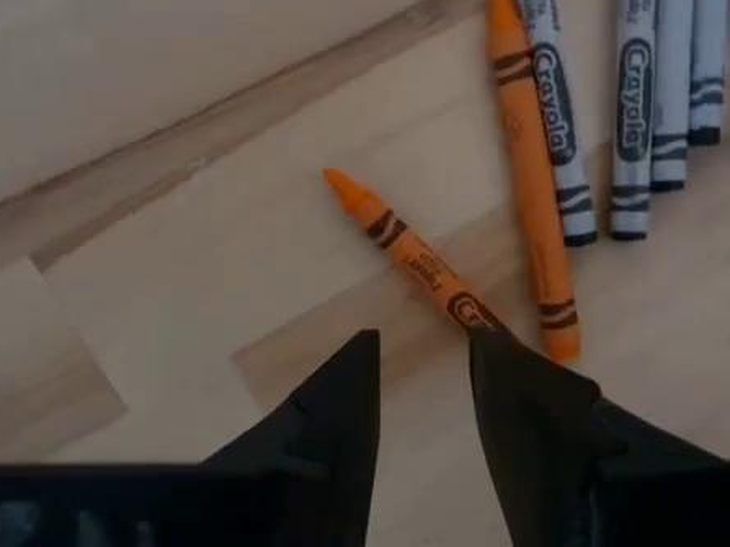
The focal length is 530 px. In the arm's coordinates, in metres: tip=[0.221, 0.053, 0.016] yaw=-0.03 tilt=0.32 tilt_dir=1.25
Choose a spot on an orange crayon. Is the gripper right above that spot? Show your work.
Orange crayon: pixel (405, 245)
Spot straight below the gripper: (412, 325)
Error right in the image ≈ -0.003 m
Error up in the image ≈ 0.021 m
Image right, in the arm's axes = (cos(yaw), sin(yaw)) = (cos(-0.03), sin(-0.03)) = (1.000, -0.030)
Image up, in the arm's axes = (-sin(yaw), cos(yaw)) = (0.030, 1.000)
Move = error right × image right + error up × image up = -0.003 × (1.000, -0.030) + 0.021 × (0.030, 1.000) = (-0.002, 0.021) m
New position = tip + move = (0.221, 0.053) + (-0.002, 0.021) = (0.219, 0.074) m
Distance to move = √((-0.002)² + 0.021²) = 0.021 m
Lined up (within 0.02 m)? 0.021 ≥ 0.02, so no
